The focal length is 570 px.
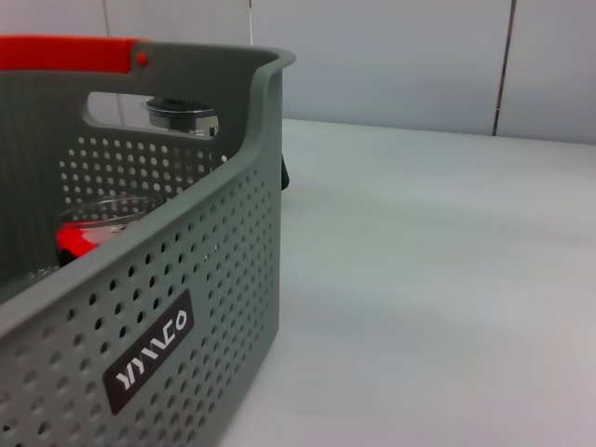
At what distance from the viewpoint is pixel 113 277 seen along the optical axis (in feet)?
0.657

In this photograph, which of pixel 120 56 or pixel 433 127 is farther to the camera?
pixel 433 127

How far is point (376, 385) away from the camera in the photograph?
35.3 centimetres

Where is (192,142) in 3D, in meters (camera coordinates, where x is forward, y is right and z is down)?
(0.396, -0.069, -0.059)

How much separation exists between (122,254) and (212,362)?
108mm

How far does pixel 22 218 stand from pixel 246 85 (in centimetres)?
21.6

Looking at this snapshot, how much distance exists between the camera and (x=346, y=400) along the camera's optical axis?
0.341 m

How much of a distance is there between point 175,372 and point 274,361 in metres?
0.133

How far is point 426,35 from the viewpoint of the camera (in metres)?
0.786

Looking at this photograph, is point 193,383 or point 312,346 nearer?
point 193,383

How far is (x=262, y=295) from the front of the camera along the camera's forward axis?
0.342m

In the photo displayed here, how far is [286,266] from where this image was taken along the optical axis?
1.580 ft

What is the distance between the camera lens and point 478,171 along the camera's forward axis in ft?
2.208

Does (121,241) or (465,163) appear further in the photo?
(465,163)

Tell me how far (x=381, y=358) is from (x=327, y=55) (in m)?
0.588

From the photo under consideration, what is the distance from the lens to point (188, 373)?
0.259 m

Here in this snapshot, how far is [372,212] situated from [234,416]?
300 millimetres

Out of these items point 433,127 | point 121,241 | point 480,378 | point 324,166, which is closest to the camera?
point 121,241

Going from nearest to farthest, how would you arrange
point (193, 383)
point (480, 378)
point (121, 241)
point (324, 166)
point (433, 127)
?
point (121, 241), point (193, 383), point (480, 378), point (324, 166), point (433, 127)

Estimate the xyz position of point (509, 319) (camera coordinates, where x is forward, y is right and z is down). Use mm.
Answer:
(411, 157, 67)

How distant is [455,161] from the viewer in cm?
70.4

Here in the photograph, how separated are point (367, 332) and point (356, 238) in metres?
0.143

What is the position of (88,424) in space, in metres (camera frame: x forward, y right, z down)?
(0.201, -0.071, 0.069)
